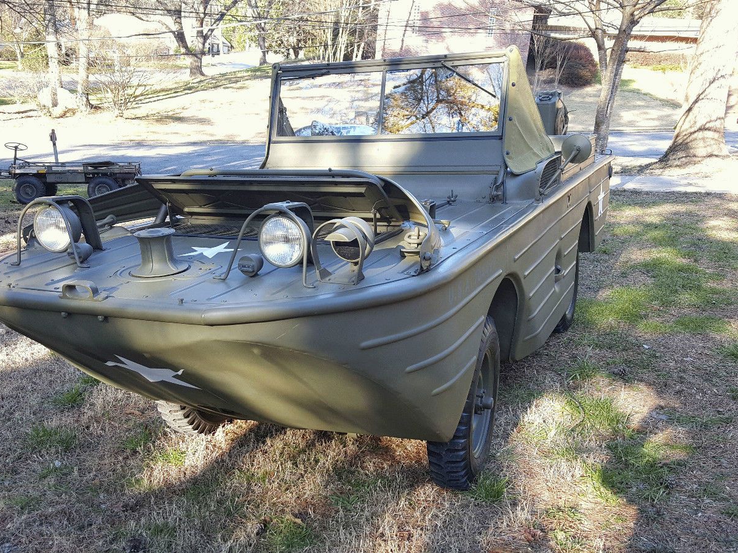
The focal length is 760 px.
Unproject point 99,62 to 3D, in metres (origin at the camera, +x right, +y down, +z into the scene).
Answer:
(-8.80, -6.99, 24.64)

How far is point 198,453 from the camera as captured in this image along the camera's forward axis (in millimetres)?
3651

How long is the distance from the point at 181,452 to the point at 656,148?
58.5 ft

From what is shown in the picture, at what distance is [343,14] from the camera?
31.7 meters

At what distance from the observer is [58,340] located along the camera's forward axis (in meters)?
2.77

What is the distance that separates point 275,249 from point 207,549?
1.24m

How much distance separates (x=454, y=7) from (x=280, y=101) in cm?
2390

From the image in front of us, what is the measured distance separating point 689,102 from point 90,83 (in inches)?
821

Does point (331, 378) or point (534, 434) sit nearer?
point (331, 378)

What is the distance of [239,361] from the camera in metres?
2.46

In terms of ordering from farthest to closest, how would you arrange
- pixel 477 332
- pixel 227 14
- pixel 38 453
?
1. pixel 227 14
2. pixel 38 453
3. pixel 477 332

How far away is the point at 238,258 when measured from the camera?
113 inches

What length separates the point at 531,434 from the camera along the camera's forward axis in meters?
3.87

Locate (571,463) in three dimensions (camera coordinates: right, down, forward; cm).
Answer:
(94, 87, 356)

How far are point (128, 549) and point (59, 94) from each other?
1042 inches

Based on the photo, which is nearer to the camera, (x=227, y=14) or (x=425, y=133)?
(x=425, y=133)

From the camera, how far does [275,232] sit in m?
2.56

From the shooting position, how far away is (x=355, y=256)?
8.13 ft

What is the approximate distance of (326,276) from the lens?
8.23 feet

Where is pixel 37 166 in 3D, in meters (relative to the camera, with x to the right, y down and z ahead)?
(-4.97, -1.64, 11.28)

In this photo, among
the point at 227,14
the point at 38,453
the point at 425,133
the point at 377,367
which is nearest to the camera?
the point at 377,367

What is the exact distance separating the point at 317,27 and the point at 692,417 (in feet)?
109

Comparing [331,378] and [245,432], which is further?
[245,432]
